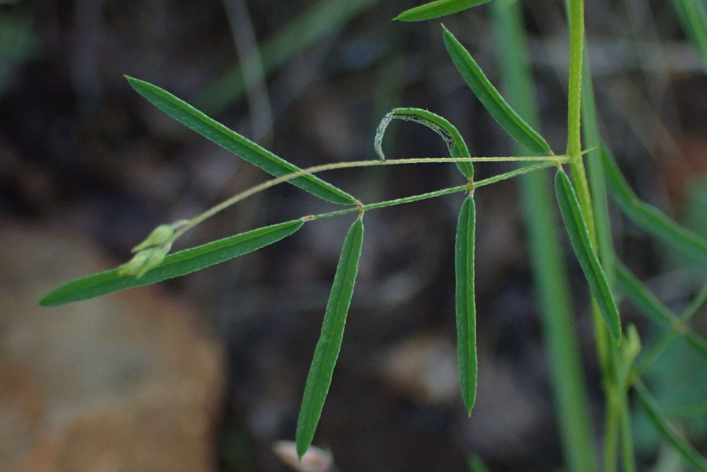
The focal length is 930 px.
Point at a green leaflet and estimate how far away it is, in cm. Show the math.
Position in the image: (171, 264)
Edge pixels: (39, 304), (300, 226)
Apparent size = sqrt((300 - 39)**2 + (304 - 226)**2) = 272 px
Physical size ~ 2.7 cm
Distance from the camera = focal length * physical size / apparent size = 930 * 2.7 / 272 = 9.2 cm
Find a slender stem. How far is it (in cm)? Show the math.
Position in the image: (354, 164)
Edge pixels: (175, 232), (563, 155)
Apparent size = sqrt((563 - 175)**2 + (232 - 155)**2) = 396 px
Physical size ~ 3.5 cm
Distance from the camera = focal length * physical size / apparent size = 930 * 3.5 / 396 = 8.2 cm
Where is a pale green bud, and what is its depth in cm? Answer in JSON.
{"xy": [145, 261], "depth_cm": 8.4}
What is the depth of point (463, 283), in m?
0.095
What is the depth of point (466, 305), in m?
0.095
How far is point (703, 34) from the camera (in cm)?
11.7
